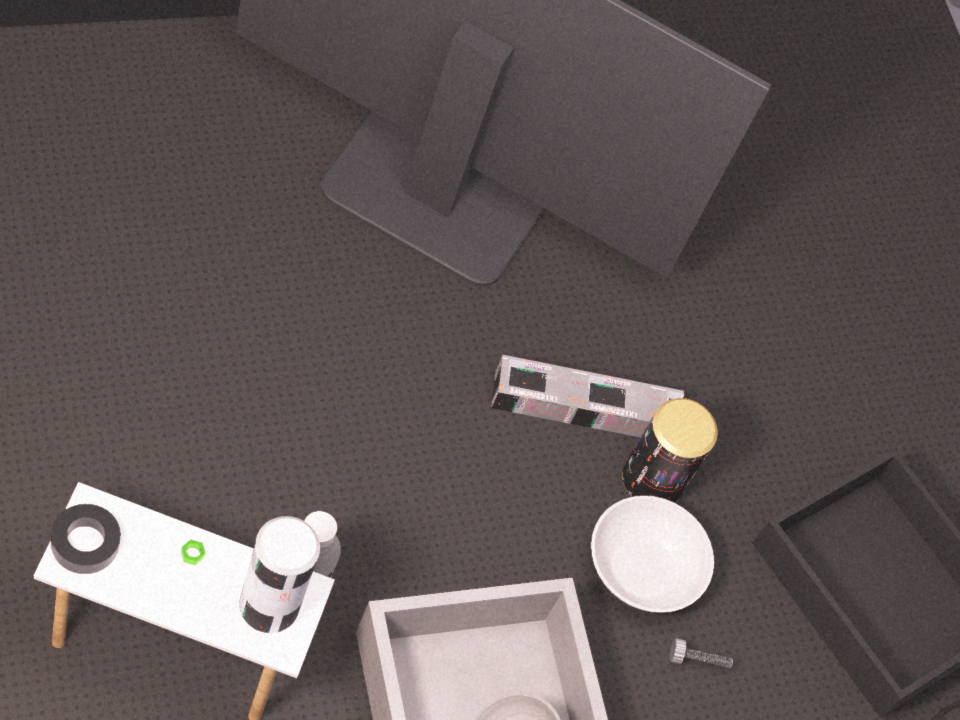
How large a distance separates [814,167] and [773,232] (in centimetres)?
11.3

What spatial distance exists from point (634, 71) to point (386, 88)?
0.32m

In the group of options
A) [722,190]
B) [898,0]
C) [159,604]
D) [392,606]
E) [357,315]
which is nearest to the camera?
[159,604]

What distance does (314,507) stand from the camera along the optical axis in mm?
2045

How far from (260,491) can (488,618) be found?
0.26m

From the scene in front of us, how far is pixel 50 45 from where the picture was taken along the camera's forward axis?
7.395 feet

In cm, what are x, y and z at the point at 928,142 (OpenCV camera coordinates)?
(52.9, -25.7, 245.1)

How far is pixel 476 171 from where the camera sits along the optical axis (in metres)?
2.28

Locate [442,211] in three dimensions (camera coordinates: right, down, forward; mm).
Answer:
(-40, -160, 2235)

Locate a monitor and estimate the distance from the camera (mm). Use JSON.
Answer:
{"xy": [516, 121], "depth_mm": 2108}

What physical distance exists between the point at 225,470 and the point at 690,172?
543mm

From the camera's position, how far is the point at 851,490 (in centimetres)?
217.3

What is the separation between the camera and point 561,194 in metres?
2.16

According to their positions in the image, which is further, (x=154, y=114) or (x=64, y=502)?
(x=154, y=114)

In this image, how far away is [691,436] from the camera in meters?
2.03

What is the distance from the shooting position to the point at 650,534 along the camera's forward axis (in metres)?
2.10

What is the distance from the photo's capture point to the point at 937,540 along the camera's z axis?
2.15 m

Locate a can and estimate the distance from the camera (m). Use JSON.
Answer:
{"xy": [670, 450], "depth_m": 2.024}

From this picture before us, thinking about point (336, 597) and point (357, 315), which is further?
point (357, 315)
